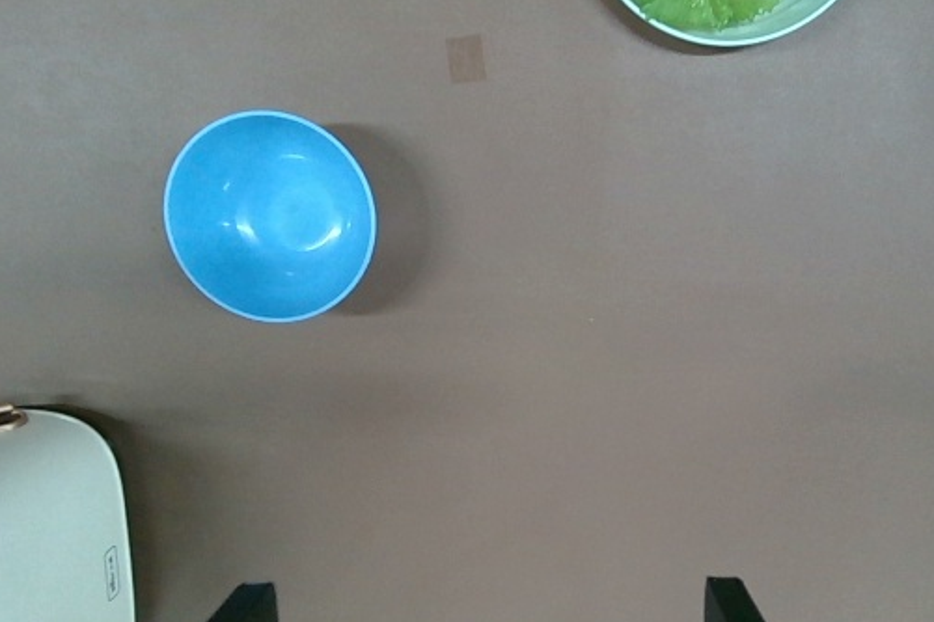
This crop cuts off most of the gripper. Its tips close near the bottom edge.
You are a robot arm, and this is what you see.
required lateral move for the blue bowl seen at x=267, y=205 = Left.
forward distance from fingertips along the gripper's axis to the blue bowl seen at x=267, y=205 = 350 millimeters.
